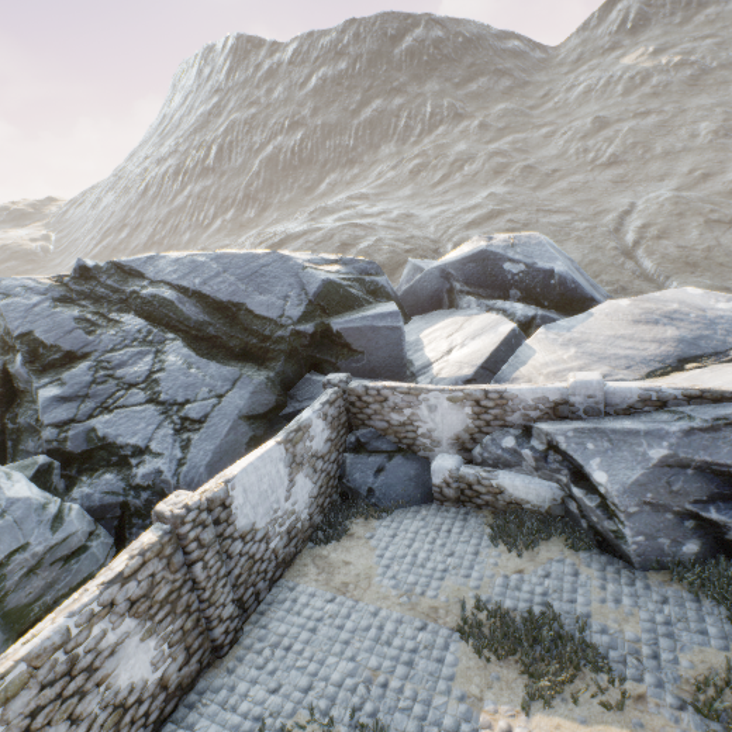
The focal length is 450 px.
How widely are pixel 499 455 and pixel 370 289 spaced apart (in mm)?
9707

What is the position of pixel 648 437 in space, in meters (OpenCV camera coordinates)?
(5.79, 1.45, 9.44)

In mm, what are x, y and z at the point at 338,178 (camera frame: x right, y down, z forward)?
(-4534, -30572, 72807)

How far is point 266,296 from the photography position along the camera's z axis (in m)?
15.6

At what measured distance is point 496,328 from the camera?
617 inches

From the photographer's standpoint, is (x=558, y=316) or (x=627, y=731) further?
(x=558, y=316)

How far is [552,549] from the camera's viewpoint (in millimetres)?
10035

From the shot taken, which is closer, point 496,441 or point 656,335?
point 496,441

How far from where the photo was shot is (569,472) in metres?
10.3

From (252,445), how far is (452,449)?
5.51 metres

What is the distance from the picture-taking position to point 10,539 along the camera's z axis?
8844 millimetres

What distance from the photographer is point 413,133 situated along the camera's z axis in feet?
240

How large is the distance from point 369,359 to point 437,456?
429 cm

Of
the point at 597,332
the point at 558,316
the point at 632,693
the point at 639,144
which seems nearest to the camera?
the point at 632,693

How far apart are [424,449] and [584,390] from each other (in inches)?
172

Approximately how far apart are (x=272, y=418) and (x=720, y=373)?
12.1 metres

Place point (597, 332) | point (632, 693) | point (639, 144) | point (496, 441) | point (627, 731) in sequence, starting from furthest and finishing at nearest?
point (639, 144)
point (597, 332)
point (496, 441)
point (632, 693)
point (627, 731)

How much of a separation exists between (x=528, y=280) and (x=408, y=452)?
10207mm

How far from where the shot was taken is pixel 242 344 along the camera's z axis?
1502 centimetres

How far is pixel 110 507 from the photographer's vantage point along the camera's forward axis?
11.1 m

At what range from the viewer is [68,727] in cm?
604

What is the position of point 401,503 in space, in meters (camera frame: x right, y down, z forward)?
(0.95, 3.66, 12.11)
